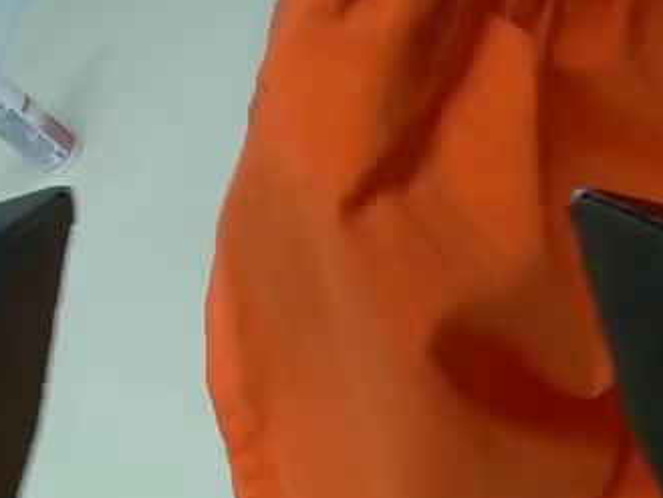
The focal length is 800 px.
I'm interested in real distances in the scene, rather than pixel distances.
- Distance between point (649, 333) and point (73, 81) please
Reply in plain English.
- The distance of point (649, 333) from point (73, 81) is about 63.1 cm.
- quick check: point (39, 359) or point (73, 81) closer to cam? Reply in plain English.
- Of point (39, 359) and point (73, 81), nearest the camera position is point (39, 359).
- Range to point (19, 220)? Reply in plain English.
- The camera sees point (19, 220) at a depth of 8.4 cm.
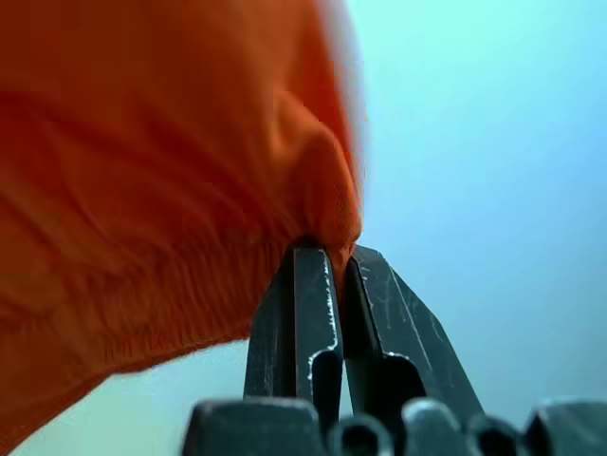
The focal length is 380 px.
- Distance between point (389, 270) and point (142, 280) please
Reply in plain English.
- The distance of point (389, 270) from point (142, 280) is about 7.7 cm.
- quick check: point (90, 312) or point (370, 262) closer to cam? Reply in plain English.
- Of point (90, 312) and point (370, 262), nearest the camera position is point (370, 262).
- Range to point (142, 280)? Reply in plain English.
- The camera sees point (142, 280) at a depth of 11.4 cm.
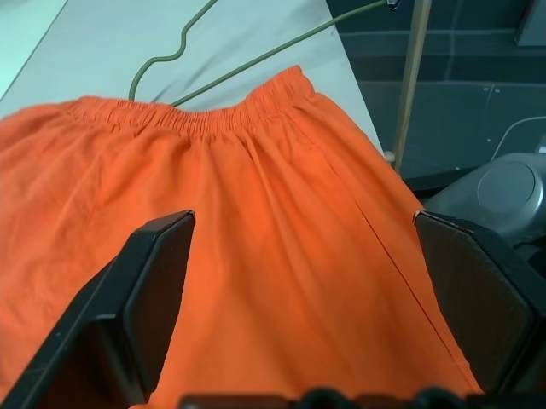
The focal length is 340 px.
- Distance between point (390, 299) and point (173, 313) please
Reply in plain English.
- The distance of point (390, 299) from point (173, 313) is about 11.4 cm.
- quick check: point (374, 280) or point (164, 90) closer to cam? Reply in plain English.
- Of point (374, 280) and point (164, 90), nearest the camera position is point (374, 280).
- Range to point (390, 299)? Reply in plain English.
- The camera sees point (390, 299) at a depth of 16.2 cm.
